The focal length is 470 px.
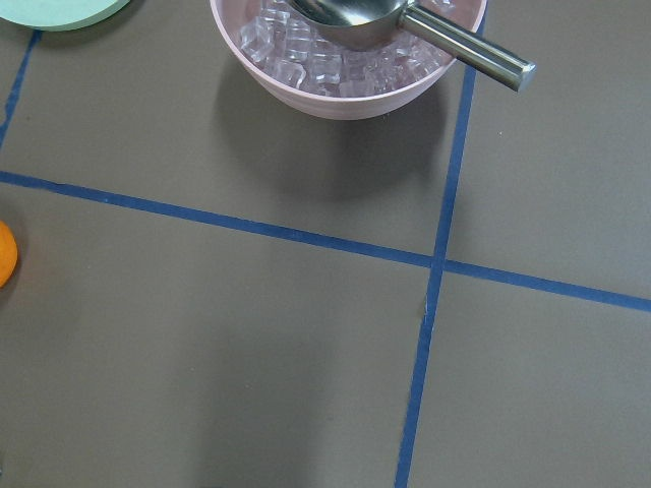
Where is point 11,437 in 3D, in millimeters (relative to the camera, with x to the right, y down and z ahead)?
(-250, 155, 371)

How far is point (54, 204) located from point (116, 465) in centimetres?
22.2

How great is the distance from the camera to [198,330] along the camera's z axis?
38.3 cm

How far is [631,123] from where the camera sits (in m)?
0.408

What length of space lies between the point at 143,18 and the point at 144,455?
383 mm

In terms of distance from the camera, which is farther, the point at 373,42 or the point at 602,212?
the point at 602,212

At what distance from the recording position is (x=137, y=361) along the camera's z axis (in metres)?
0.380

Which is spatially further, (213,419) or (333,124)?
(333,124)

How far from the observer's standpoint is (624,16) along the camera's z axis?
427mm

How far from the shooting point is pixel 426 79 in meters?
0.317

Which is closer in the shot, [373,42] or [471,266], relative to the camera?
[373,42]

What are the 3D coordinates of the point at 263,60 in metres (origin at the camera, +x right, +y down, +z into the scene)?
(-0.050, -0.144, 0.371)

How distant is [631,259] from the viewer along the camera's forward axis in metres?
0.386

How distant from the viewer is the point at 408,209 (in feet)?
1.304

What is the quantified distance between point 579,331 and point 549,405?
63mm

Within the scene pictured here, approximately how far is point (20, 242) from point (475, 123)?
404mm

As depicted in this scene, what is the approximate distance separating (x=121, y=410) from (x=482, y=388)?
286mm

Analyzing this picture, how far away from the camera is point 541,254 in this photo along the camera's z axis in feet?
1.273

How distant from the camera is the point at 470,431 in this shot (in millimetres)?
364

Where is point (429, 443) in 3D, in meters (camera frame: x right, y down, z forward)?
(0.080, 0.156, 0.363)

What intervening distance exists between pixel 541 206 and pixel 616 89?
0.130m
